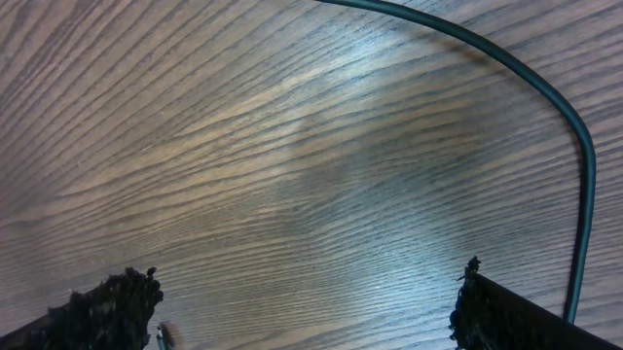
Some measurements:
### How far is pixel (389,311) from pixel (447,266)?
A: 2.0 inches B: 3.3 inches
A: 2.0 inches

### Estimate the distance between the camera and pixel (389,311).
A: 36.6 inches B: 8.2 inches C: 3.9 inches D: 17.3 inches
B: 8.2 inches

### Estimate the distance that separates pixel (576,181) and pixel (447,142).
A: 2.5 inches B: 1.3 inches
A: 2.5 inches

### Pixel (321,146) is how far from pixel (46,220)?
A: 26.8 inches B: 43.5 inches C: 10.2 inches D: 16.5 inches
C: 10.2 inches

### Where along the depth axis is pixel (46,220), counting from the camera?
A: 4.7 inches B: 10.7 inches C: 7.1 inches
B: 10.7 inches

### How far back from the lens is pixel (321,146)?
A: 7.3 inches B: 12.1 inches
A: 7.3 inches

